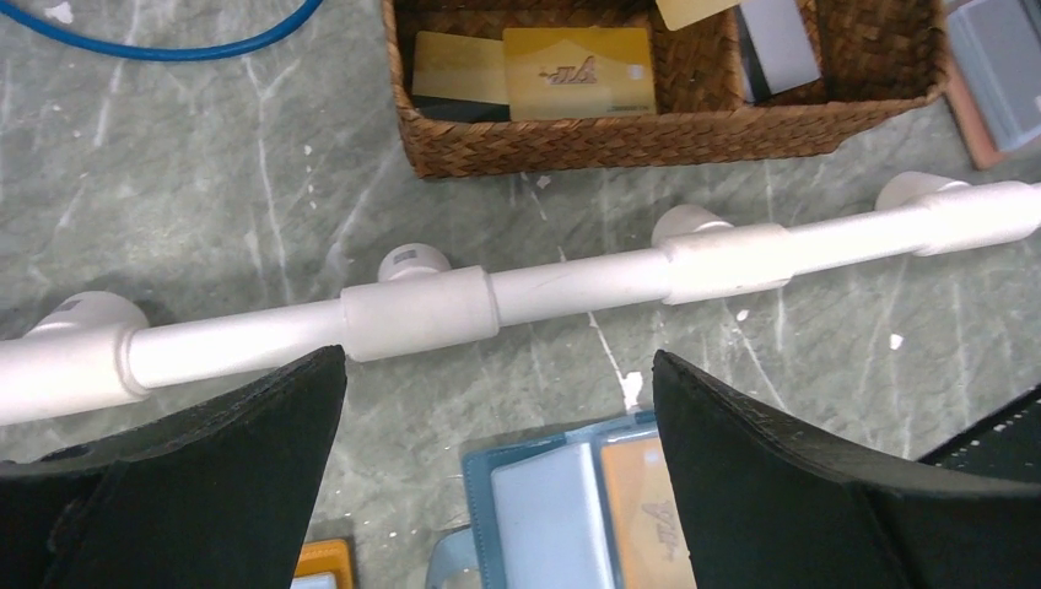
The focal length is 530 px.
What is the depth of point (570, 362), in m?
0.299
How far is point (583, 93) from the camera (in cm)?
29.8
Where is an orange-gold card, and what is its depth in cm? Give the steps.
Location: (580, 74)
Opposite edges: (507, 74), (652, 74)
Span in the image = 652 - 507 = 145 px
Physical span ≈ 8.4 cm
Depth = focal length * physical span / span in the image = 530 * 8.4 / 145 = 30.7 cm
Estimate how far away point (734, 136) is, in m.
0.261
